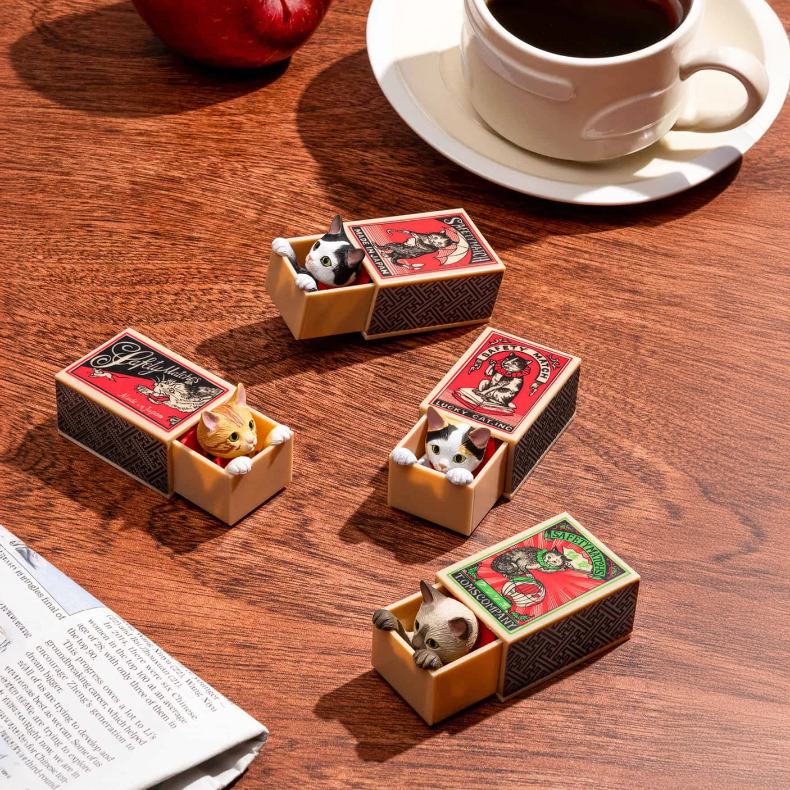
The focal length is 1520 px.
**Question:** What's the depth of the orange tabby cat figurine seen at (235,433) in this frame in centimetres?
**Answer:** 46.1

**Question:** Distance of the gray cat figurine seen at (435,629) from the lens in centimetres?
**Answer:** 42.0

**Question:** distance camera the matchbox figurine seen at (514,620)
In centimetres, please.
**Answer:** 42.4

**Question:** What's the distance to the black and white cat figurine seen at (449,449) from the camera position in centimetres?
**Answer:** 46.3

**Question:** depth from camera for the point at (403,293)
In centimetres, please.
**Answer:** 51.3

